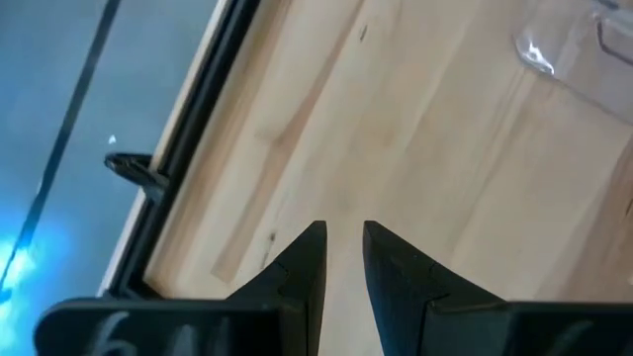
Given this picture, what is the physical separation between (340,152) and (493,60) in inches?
5.51

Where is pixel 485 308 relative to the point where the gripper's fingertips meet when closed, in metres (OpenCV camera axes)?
(0.012, -0.002, -0.067)

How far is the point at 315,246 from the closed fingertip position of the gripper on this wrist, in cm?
2.9

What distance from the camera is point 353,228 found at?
0.278 metres

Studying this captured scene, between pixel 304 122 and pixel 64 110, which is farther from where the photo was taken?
pixel 64 110

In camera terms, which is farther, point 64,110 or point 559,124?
point 64,110

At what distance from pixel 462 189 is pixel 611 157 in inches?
4.00

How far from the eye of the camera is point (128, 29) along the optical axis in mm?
1426

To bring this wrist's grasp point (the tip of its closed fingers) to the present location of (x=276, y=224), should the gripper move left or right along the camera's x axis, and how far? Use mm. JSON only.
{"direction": "left", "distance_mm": 49}

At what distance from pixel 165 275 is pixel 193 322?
1.114 ft

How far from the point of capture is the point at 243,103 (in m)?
0.308

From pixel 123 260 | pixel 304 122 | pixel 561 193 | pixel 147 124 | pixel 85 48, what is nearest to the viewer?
pixel 561 193

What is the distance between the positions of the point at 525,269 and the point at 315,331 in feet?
0.770

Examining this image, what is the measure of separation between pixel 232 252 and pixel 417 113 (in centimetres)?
21.2

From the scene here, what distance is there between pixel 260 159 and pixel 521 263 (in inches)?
9.17

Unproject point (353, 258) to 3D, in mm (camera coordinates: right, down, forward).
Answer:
(30, 67, 278)

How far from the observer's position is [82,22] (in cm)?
150.1

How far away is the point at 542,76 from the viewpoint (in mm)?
239

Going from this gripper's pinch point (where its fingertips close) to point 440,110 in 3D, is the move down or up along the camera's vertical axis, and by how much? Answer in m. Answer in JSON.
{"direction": "up", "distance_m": 0.076}

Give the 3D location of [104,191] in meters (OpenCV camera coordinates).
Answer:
(-0.989, 0.049, 1.465)

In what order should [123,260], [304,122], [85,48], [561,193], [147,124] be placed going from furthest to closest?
[85,48]
[147,124]
[123,260]
[304,122]
[561,193]

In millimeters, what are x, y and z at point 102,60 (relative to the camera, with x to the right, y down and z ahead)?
(-1002, -556, 1467)

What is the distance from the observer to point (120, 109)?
143.8 centimetres

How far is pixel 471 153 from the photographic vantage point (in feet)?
0.827

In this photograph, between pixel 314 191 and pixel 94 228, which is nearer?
pixel 314 191

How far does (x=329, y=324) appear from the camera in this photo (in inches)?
11.14

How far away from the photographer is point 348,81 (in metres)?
0.279
